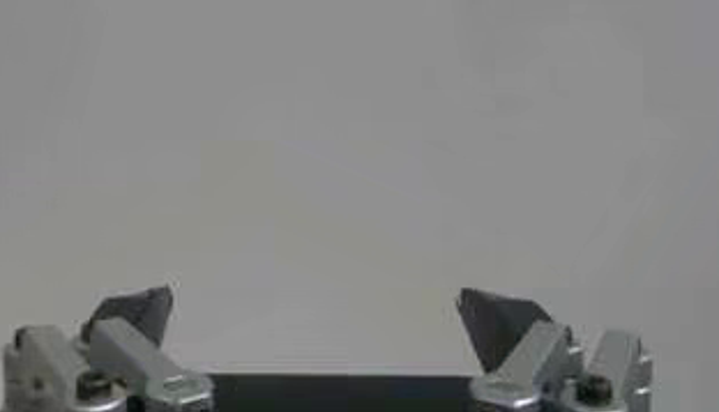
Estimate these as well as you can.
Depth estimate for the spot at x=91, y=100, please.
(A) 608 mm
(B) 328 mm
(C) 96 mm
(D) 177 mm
A
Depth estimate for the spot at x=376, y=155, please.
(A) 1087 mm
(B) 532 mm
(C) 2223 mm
B
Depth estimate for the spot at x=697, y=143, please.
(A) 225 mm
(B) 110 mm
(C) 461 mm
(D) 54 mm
C
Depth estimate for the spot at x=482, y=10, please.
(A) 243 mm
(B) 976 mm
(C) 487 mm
C
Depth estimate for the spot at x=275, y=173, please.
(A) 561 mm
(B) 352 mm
A
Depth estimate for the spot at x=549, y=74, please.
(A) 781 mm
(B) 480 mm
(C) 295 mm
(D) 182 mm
B
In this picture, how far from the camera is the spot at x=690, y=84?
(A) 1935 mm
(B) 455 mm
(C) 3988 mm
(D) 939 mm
B
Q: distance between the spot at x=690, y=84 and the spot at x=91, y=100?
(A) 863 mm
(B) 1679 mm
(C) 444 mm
C
